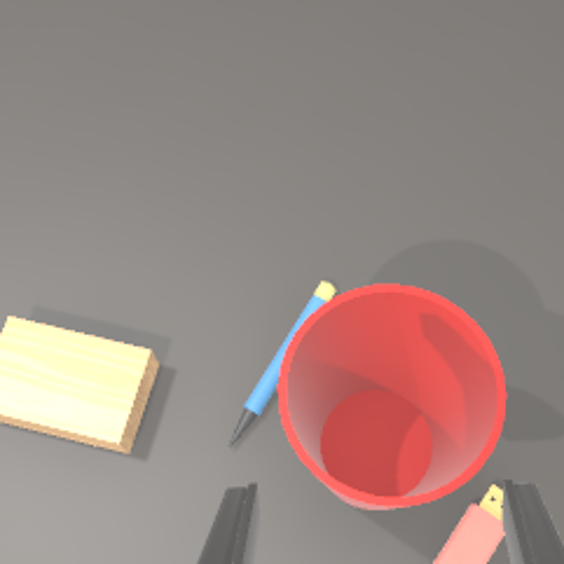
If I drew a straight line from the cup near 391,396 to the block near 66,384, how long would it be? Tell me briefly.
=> roughly 0.14m
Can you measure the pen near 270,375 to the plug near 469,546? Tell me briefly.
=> 0.11m or so.
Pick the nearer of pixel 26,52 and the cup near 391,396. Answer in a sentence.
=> The cup near 391,396 is closest.
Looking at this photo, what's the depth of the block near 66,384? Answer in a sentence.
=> It's about 0.38m away.
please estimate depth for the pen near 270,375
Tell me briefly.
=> Depth: 0.39m.
